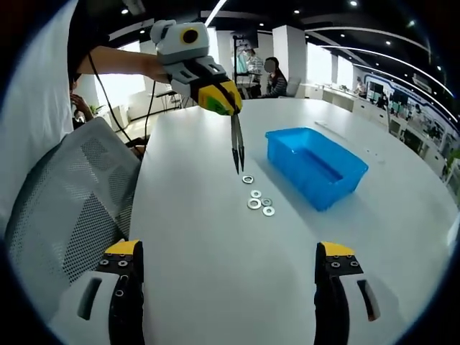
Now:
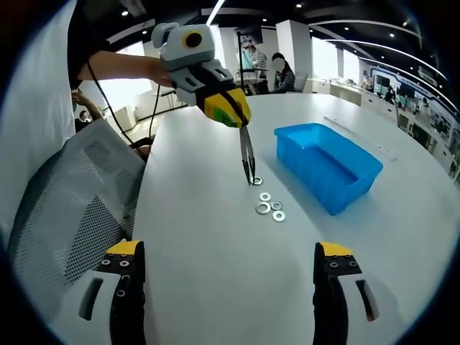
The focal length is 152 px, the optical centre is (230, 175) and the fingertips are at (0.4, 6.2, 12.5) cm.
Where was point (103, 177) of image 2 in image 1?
[97, 176]
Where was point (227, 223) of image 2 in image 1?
[220, 218]
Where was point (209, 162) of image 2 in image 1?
[202, 163]
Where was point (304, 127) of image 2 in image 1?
[294, 131]
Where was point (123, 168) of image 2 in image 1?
[119, 166]
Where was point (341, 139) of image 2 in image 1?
[329, 142]
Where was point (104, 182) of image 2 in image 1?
[98, 181]
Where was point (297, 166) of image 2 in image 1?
[286, 167]
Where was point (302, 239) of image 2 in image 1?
[292, 235]
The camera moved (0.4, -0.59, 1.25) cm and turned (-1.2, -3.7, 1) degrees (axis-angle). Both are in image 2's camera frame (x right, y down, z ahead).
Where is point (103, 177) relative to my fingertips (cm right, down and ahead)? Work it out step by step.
Match in image 1: (97, 176)
Lens distortion: too large to triangulate
Depth ≈ 19.7 cm
Right of the camera ≈ -22.4 cm
Down from the camera ≈ 0.4 cm
Offset = (right, down, depth) - fingertips = (-22.4, 0.4, 19.7) - (0.4, 6.2, 12.5) = (-22.8, -5.8, 7.2) cm
Between the fingers? no
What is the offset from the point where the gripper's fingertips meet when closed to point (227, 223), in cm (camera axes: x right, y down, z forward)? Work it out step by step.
Match in image 1: (220, 218)
Lens distortion: small
Corrected for the turn = (220, 218) rotated by (1.2, 3.7, -1) degrees = (231, 215)
Disparity in y = 215 - 223 = -8 px, too small to triangulate
Depth ≈ 17.6 cm
Right of the camera ≈ -0.4 cm
Down from the camera ≈ 5.7 cm
Offset = (right, down, depth) - fingertips = (-0.4, 5.7, 17.6) - (0.4, 6.2, 12.5) = (-0.8, -0.5, 5.1) cm
Between the fingers? no
